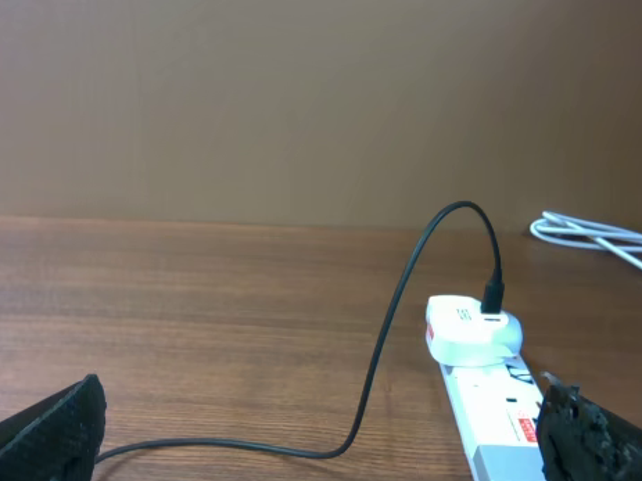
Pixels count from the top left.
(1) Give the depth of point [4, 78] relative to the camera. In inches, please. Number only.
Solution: 22
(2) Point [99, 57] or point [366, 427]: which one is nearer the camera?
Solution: point [366, 427]
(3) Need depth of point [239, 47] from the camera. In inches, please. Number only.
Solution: 21
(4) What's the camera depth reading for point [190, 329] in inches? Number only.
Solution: 16
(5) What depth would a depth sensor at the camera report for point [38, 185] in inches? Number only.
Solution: 24
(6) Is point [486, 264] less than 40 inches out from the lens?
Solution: Yes
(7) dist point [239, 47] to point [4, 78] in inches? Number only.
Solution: 12
